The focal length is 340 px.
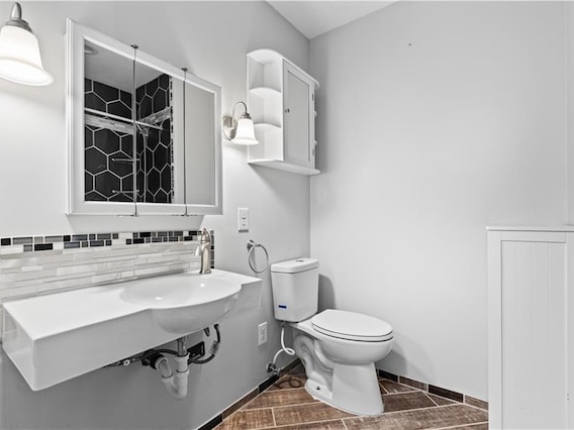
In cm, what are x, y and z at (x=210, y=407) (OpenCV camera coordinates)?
(-38, 96, 166)

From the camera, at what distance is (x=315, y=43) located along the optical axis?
2.48m

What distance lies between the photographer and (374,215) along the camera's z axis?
7.24ft

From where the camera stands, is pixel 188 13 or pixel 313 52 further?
pixel 313 52

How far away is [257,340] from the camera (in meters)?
1.97

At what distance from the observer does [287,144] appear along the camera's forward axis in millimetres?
1998

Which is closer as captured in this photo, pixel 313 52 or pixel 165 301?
pixel 165 301

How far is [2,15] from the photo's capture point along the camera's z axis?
39.3 inches

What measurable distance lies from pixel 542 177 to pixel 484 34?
0.83 metres

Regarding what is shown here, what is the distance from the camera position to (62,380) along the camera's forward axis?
770 millimetres

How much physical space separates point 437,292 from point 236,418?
131cm

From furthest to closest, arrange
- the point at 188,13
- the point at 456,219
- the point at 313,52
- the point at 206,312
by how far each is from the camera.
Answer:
1. the point at 313,52
2. the point at 456,219
3. the point at 188,13
4. the point at 206,312

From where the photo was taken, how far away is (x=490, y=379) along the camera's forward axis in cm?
154

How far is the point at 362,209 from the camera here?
2257mm

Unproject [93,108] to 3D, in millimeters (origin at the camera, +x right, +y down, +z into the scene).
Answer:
(-698, -384, 1194)

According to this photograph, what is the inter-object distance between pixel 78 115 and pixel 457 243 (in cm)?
192

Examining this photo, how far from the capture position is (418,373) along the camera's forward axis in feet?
6.72

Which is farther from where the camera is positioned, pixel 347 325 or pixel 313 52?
pixel 313 52

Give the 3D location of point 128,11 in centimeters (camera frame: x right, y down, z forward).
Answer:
(-64, -83, 135)

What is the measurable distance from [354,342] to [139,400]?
1012 mm

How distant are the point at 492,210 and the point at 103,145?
1.89 m

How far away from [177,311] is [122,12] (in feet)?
3.93

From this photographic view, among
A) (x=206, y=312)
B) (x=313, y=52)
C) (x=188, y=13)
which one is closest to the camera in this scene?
(x=206, y=312)
